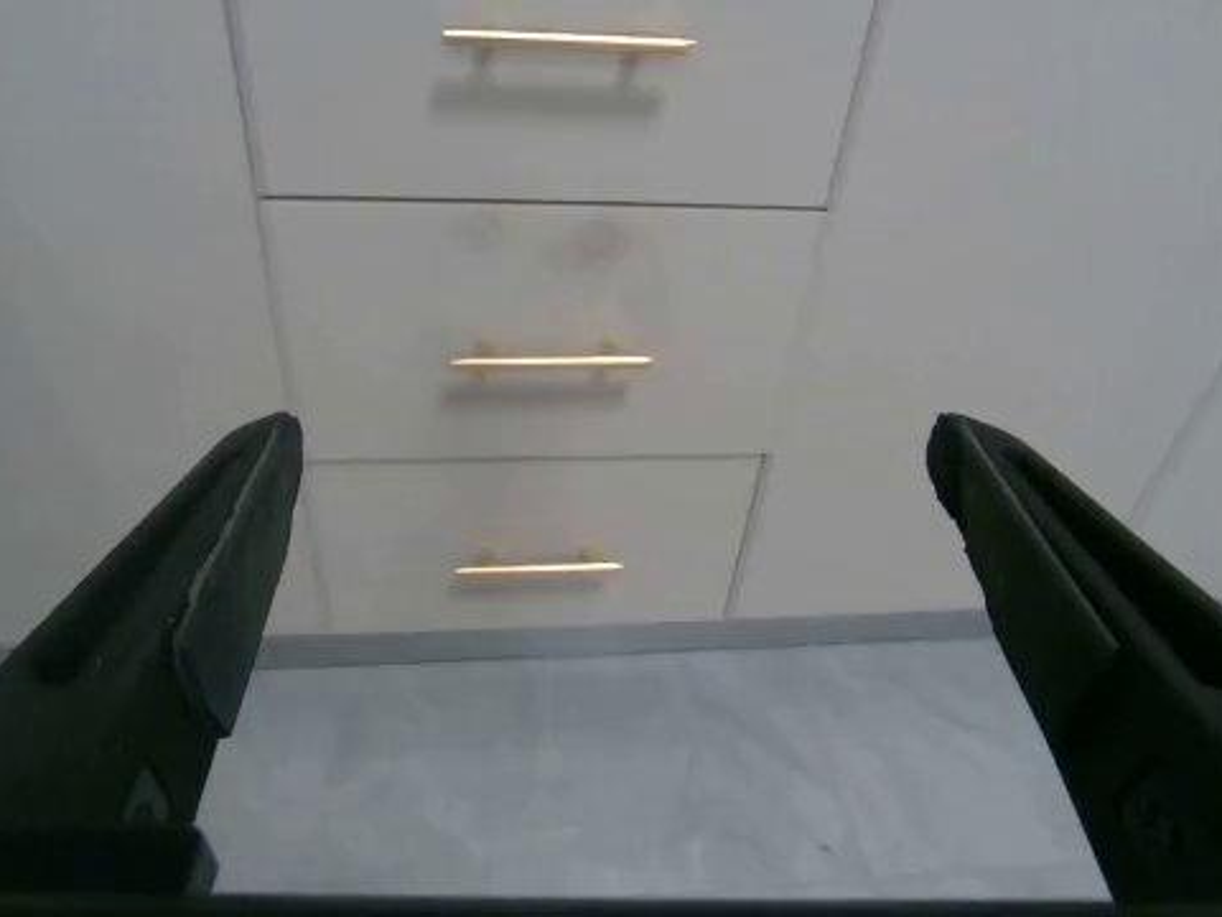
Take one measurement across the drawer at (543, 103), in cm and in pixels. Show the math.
Actual span ≈ 37.1 cm
Opposite edges: (250, 103), (846, 103)
Span in the image = 846 - 250 = 596 px
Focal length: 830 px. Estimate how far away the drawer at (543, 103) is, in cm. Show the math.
Depth = focal length × actual span / span in the image = 830 × 37.1 / 596 = 51.7 cm
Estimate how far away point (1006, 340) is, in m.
0.652
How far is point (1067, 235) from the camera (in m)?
0.603
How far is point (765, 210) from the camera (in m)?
0.569
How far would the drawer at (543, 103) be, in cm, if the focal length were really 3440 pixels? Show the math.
Depth = focal length × actual span / span in the image = 3440 × 37.1 / 596 = 214.1 cm
